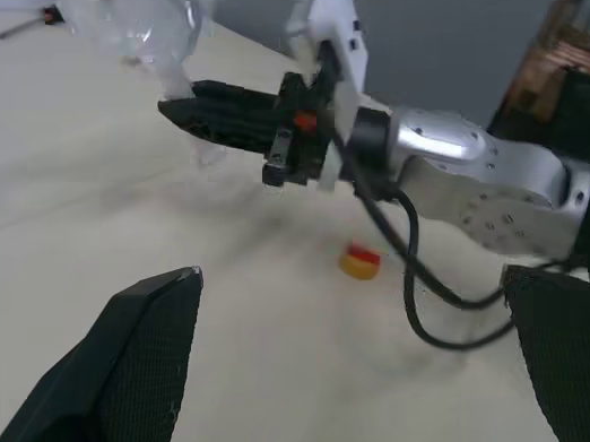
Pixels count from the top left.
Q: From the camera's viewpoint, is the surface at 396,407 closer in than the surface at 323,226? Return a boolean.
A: True
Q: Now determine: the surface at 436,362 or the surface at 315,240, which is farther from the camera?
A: The surface at 315,240
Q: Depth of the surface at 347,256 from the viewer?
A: About 0.331 meters
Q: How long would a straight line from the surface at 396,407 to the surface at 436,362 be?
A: About 0.050 meters
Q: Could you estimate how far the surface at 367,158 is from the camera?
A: About 0.262 meters
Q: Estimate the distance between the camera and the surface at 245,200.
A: About 0.383 meters
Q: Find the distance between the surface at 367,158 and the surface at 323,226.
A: About 0.125 meters
